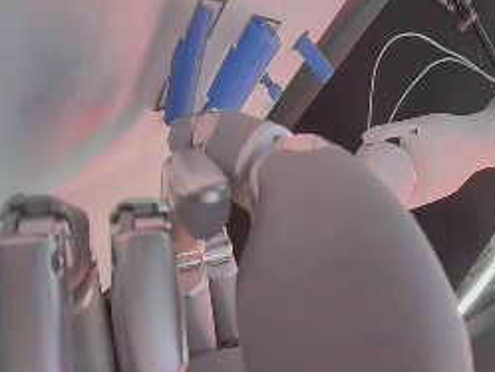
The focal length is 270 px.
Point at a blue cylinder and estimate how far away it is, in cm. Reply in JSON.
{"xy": [251, 56], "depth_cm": 13.7}
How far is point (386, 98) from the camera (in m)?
0.678
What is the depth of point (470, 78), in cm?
63.0
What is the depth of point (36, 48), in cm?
6.4
